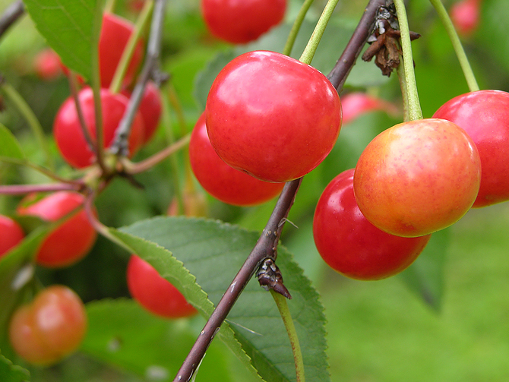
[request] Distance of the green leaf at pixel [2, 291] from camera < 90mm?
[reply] No
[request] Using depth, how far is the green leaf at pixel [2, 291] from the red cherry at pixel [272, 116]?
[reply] Taking depth into account, the green leaf at pixel [2, 291] and the red cherry at pixel [272, 116] are 102mm apart.
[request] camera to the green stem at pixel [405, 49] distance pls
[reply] From where the picture was taken, the green stem at pixel [405, 49] is about 126mm away.
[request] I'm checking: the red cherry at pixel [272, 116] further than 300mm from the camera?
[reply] No
